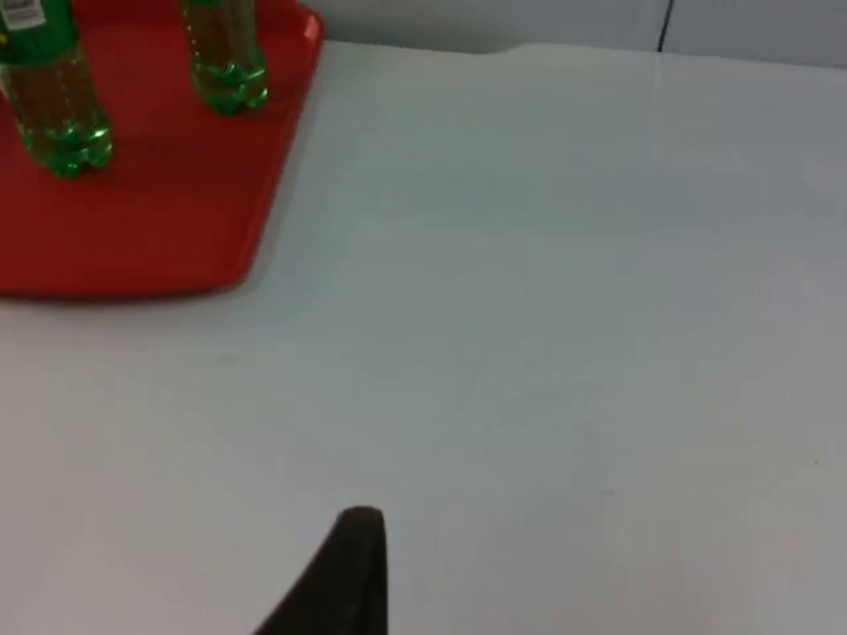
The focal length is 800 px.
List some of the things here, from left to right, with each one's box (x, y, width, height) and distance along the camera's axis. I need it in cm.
red tray: [0, 0, 323, 299]; 58.2 cm
green plastic bottle: [0, 0, 112, 176]; 54.1 cm
green plastic bottle: [179, 0, 90, 115]; 62.4 cm

